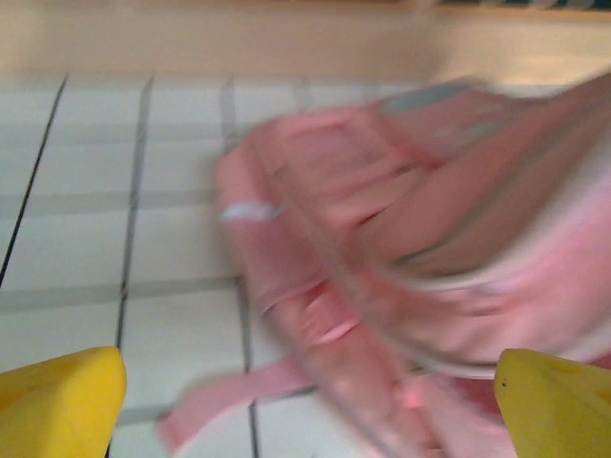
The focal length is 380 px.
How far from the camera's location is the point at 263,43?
18.56 inches

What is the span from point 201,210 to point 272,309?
13.7 centimetres

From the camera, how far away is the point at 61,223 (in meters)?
0.349

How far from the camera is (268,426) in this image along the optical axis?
27.3cm

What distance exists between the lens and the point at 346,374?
0.901ft

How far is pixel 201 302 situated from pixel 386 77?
0.409 m

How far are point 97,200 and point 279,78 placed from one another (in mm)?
285

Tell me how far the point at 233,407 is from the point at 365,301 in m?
0.125

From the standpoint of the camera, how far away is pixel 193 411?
27.2 cm

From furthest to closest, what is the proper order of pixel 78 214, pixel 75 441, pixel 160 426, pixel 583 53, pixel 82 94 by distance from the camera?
pixel 583 53 > pixel 82 94 > pixel 78 214 > pixel 160 426 > pixel 75 441

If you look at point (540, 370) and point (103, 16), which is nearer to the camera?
point (540, 370)

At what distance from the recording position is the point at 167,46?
0.455 metres

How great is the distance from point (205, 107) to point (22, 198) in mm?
220

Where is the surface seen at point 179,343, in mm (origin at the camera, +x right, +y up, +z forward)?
(-99, -89, 300)

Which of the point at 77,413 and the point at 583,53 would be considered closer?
the point at 77,413

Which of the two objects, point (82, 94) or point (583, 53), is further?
point (583, 53)

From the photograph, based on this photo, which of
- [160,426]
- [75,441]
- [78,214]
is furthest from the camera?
[78,214]

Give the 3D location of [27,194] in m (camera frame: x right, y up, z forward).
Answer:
(-0.270, 0.036, 0.364)

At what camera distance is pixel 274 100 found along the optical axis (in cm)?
48.7

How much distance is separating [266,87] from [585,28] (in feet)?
1.483

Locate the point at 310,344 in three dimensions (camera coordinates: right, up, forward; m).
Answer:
(0.005, -0.085, 0.281)

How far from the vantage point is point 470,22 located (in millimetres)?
490

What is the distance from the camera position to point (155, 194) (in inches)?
15.00
